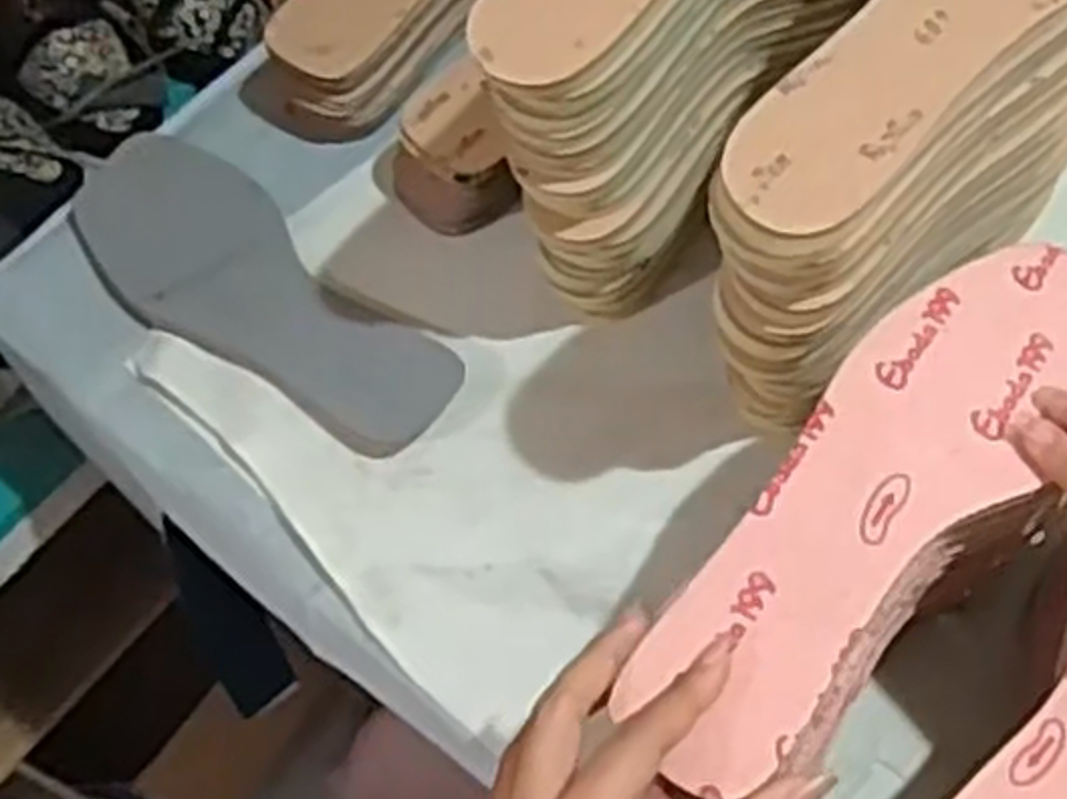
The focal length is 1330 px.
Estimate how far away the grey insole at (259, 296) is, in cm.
66.5
